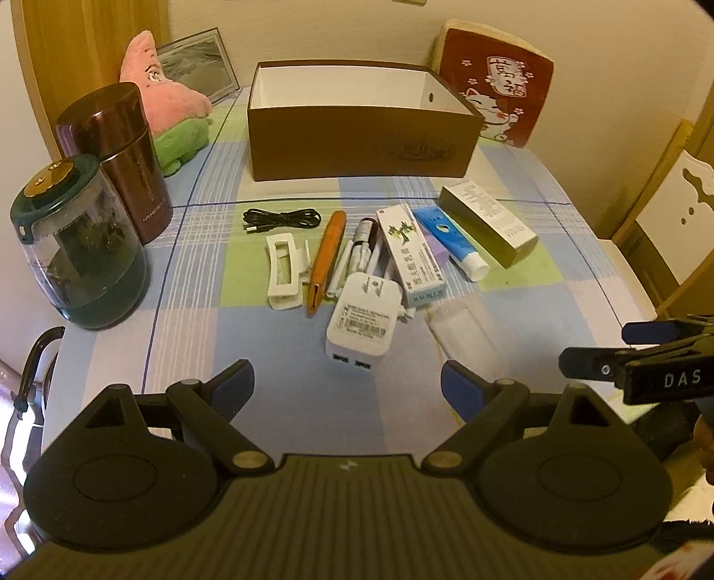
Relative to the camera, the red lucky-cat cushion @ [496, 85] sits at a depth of 52.9 cm.
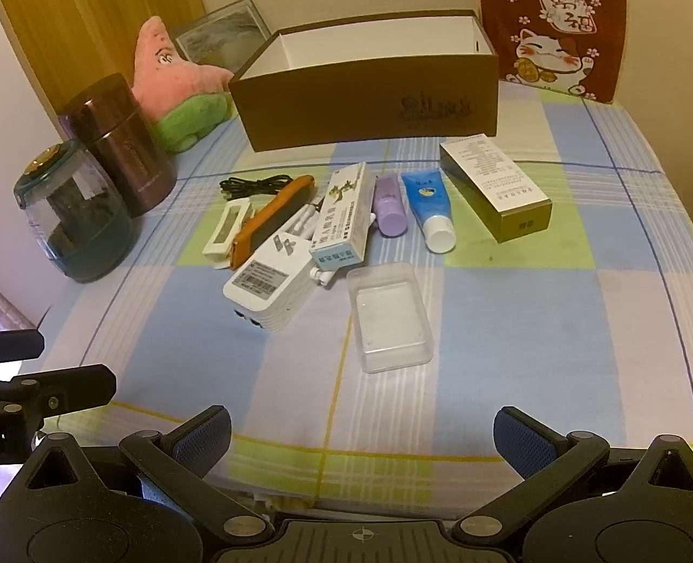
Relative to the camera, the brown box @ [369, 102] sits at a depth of 47.5 cm.
